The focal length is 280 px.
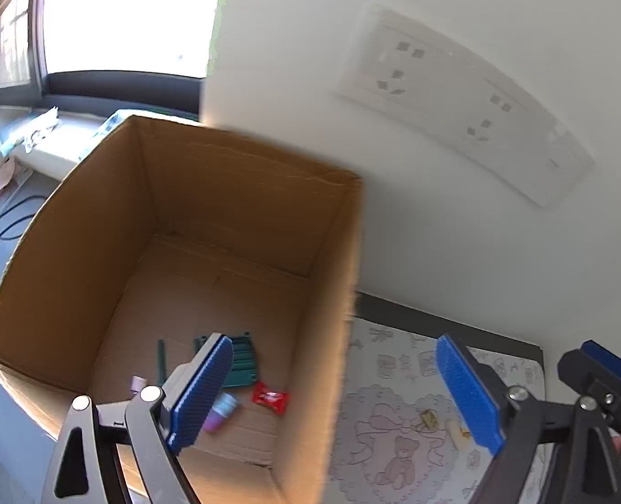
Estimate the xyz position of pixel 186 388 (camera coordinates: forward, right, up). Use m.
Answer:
(0.075, -0.040, -0.043)

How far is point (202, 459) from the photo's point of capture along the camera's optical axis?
0.228m

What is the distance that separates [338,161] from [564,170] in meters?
0.230

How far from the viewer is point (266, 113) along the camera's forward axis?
0.232 metres

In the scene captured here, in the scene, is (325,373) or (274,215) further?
(274,215)

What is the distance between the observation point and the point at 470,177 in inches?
8.89

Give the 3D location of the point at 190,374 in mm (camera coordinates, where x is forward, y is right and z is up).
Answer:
(81, -41, -41)

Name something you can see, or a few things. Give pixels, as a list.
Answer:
- brown cardboard box (80, 240)

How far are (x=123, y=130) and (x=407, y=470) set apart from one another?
565mm

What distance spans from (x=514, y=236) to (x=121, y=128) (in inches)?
18.15

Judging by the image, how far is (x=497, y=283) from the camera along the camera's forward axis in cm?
33.8

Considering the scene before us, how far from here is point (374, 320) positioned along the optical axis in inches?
16.35

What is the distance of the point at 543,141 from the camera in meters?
0.165

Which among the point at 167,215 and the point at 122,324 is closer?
the point at 122,324

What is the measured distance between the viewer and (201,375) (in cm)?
8.2

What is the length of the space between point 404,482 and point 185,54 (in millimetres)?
754

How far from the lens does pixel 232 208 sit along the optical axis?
0.332m

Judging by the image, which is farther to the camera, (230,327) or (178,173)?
(230,327)
